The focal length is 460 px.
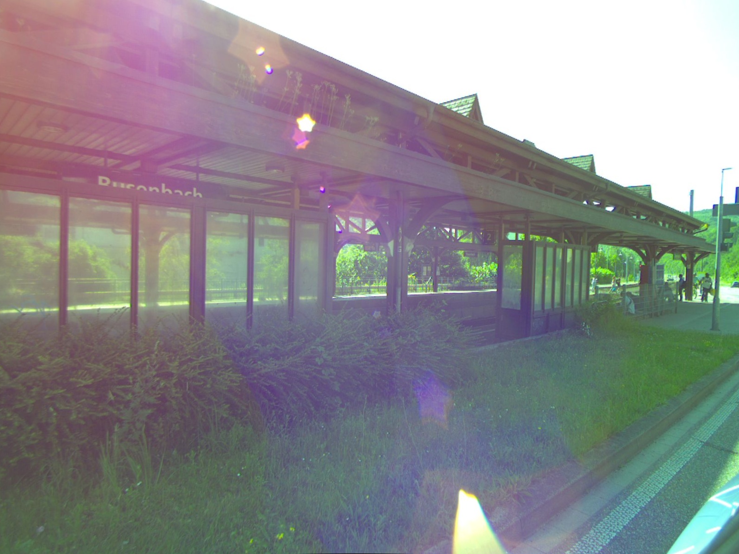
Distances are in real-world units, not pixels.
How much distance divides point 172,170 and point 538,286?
8.35 meters

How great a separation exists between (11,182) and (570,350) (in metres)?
8.29

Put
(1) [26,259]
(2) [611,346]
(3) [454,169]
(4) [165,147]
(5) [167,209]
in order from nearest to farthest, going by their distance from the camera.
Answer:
(1) [26,259] < (5) [167,209] < (4) [165,147] < (3) [454,169] < (2) [611,346]

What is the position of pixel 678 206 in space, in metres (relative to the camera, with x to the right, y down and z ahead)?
(15.64, -3.45, 23.60)

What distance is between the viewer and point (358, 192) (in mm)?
8492

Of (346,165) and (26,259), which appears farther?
(346,165)

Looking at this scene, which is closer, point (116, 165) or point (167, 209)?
point (167, 209)

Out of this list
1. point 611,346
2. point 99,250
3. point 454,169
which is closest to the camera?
point 99,250

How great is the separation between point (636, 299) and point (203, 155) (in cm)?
1539

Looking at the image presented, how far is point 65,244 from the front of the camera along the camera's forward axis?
3969 mm

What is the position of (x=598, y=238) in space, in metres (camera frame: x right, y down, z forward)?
(7.95, -1.30, 16.16)

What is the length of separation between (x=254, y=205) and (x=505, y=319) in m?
7.70

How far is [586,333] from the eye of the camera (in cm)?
1044

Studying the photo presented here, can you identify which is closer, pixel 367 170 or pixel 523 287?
pixel 367 170

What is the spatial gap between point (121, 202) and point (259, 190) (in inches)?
160

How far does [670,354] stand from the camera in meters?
7.80

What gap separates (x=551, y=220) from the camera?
40.9 feet

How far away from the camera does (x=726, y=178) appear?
1323 inches

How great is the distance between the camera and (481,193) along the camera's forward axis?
7.91m

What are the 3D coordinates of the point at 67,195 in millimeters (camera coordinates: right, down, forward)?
(-2649, -694, 3940)

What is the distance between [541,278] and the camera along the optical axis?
11.0 metres

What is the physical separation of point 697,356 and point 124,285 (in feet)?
27.7

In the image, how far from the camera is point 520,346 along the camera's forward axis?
8982 mm
